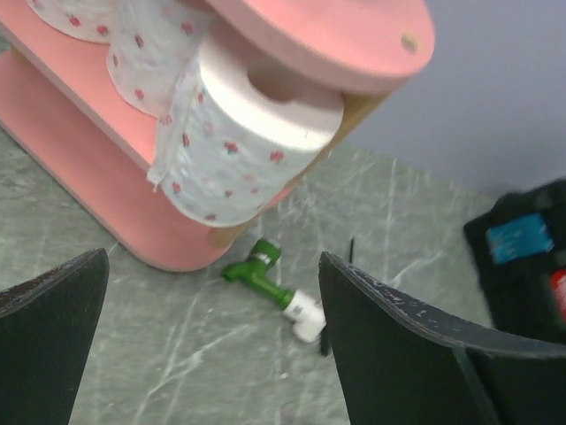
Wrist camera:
Trimming the image from the bottom edge upward, which of the wooden post at (360, 104) or the plain white paper roll at (81, 18) stays visible longer? the plain white paper roll
If this photo were turned upside down, which would then appear lower in it: the wooden post at (360, 104) or the plain white paper roll at (81, 18)? the plain white paper roll
Taking x to grow rightward, would the offset dx = x_centre - x_object for the plain white paper roll at (81, 18) be positive or negative? positive
Going to the plain white paper roll at (81, 18) after the wooden post at (360, 104), would the gripper head left or right? left
